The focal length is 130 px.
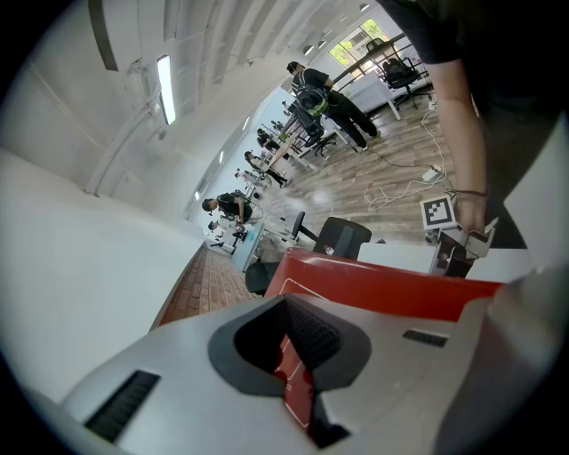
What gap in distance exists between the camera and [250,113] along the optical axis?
10.170ft

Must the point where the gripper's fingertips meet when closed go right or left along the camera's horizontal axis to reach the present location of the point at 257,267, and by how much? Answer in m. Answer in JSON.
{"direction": "left", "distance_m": 0.221}

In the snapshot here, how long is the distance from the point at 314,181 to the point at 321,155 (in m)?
0.846

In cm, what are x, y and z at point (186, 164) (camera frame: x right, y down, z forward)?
(-229.4, -151.2, 257.2)

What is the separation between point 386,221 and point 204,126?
4206 mm

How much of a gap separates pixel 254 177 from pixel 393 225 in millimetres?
3876

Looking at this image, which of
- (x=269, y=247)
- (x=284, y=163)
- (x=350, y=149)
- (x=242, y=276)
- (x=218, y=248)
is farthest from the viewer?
(x=284, y=163)

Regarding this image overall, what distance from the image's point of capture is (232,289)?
1063 mm

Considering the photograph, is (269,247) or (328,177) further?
(269,247)

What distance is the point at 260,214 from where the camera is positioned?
2.468 meters

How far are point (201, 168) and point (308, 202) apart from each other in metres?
2.675

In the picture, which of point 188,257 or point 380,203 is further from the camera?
point 380,203

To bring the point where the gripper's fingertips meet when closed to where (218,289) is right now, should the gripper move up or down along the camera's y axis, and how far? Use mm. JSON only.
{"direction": "down", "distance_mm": 423}

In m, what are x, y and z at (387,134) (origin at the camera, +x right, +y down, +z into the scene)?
(1.696, -1.529, 1.562)

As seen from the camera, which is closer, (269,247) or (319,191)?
(319,191)

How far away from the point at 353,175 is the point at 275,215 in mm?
2133

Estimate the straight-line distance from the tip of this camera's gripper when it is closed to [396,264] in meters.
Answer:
0.572

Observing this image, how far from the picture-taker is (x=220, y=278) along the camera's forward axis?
120.6cm

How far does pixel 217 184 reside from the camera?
11.814 feet

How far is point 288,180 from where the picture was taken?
12.709ft

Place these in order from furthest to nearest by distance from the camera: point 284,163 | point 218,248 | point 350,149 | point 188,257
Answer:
point 284,163 → point 218,248 → point 350,149 → point 188,257

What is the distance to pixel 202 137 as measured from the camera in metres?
2.627

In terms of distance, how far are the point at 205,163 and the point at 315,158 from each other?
2.765 meters

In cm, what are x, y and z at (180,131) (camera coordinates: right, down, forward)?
(-245.5, -235.0, 229.8)

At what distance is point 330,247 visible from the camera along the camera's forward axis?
3.855 feet

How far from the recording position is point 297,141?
3651 millimetres

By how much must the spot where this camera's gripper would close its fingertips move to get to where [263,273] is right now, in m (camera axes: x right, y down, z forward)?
(-0.165, 0.312, 0.930)
